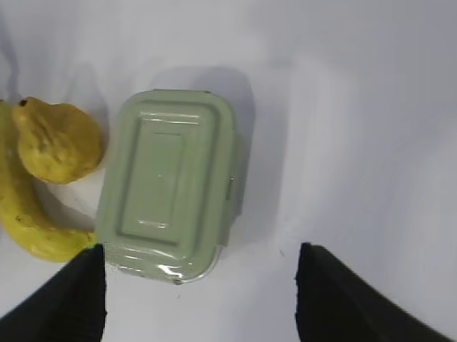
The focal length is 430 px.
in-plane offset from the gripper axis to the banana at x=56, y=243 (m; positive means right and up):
[-0.118, -0.128]
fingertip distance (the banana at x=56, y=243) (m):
0.282
